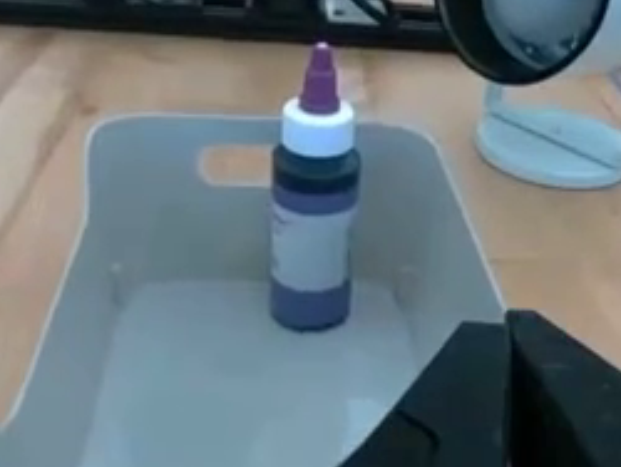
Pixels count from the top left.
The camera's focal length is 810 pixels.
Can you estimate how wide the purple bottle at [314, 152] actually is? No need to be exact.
3cm
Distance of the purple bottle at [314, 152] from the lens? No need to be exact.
30cm
